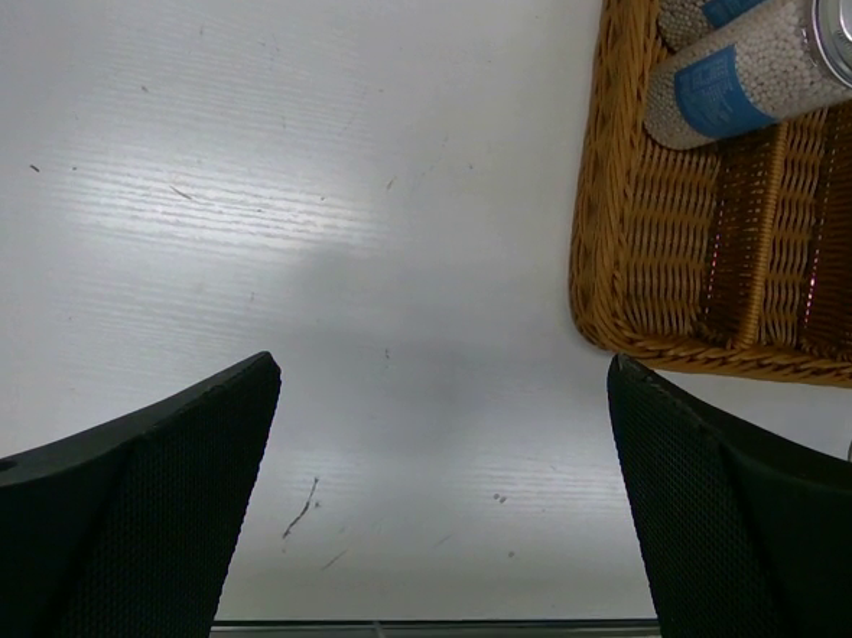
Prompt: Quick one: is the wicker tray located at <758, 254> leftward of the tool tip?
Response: No.

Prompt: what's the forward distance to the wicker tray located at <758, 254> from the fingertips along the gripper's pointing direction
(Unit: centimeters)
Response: 15.0

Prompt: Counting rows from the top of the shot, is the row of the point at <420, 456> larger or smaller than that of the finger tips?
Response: Larger.

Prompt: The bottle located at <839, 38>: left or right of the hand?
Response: right

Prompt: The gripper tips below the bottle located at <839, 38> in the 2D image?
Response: Yes.

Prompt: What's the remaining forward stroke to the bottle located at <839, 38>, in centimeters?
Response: 14.1

